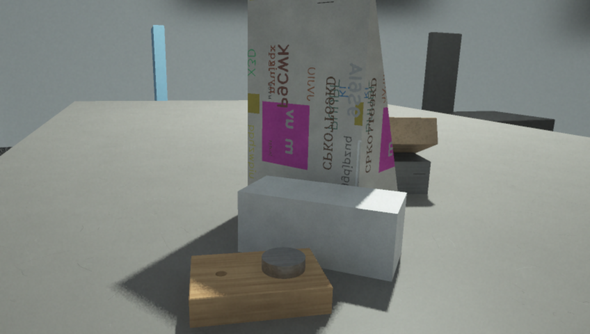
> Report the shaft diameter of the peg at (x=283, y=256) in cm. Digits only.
2.6
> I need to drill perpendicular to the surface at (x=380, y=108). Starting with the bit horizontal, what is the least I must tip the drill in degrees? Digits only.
0
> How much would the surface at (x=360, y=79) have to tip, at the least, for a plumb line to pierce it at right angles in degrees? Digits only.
90
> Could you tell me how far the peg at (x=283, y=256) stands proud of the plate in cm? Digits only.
0.8
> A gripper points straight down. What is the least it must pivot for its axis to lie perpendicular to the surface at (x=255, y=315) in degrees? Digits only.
90
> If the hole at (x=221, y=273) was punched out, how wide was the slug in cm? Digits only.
0.7
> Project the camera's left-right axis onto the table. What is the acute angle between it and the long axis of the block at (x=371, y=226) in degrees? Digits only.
21
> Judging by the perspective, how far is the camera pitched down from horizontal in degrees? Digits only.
13
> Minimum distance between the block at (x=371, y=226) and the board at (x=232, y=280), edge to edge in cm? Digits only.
0.7
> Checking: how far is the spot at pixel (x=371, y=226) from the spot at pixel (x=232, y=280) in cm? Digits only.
9.3
